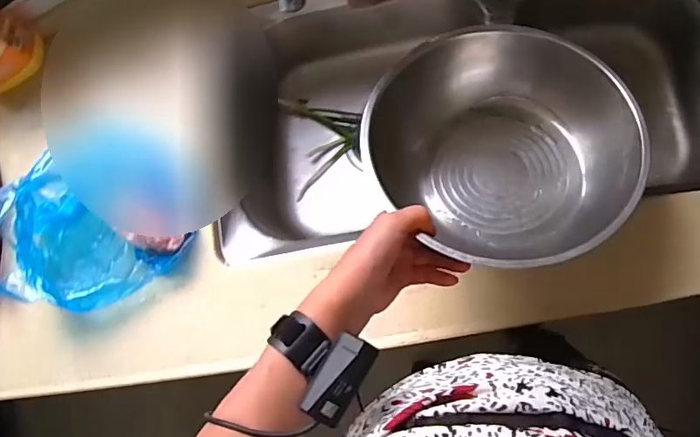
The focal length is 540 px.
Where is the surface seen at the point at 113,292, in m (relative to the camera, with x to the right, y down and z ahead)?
(-0.331, 0.088, 0.682)

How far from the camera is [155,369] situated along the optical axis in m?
0.66

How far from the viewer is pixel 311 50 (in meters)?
0.85

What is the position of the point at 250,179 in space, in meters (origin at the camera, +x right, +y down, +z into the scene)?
(-0.148, -0.058, 0.785)

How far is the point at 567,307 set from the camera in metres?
0.57

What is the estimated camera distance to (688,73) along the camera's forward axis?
0.68 metres

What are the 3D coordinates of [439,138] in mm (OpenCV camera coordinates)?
(98, -91, 595)

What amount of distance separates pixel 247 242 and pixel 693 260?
556 mm

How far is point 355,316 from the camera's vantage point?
0.43 meters

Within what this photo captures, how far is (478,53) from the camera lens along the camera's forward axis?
0.49 meters

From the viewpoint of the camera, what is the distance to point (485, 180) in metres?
0.56

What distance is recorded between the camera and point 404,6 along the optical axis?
0.73 metres

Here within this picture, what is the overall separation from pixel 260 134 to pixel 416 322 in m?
0.37

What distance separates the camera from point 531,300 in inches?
22.65

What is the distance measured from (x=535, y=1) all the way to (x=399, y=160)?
357 mm
